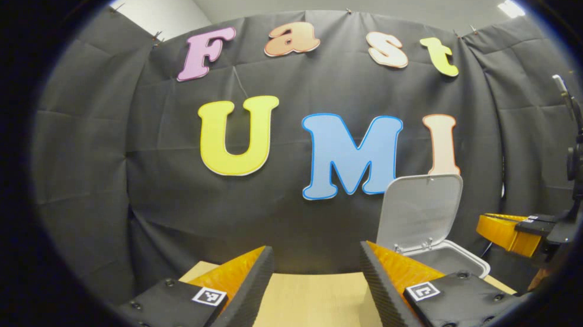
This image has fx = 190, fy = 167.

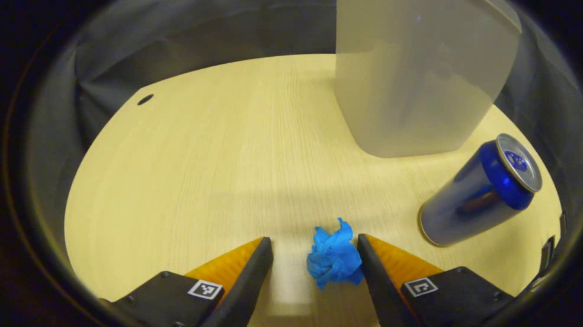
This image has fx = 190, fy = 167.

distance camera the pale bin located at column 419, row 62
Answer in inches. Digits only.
4.0
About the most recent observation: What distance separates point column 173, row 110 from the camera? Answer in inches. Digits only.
13.0
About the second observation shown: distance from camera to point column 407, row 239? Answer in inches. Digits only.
5.8
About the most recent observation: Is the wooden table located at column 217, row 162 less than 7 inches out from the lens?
No
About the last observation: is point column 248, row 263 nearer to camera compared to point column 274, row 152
Yes
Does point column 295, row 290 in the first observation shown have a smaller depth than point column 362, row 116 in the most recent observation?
No
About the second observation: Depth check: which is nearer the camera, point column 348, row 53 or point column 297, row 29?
point column 348, row 53
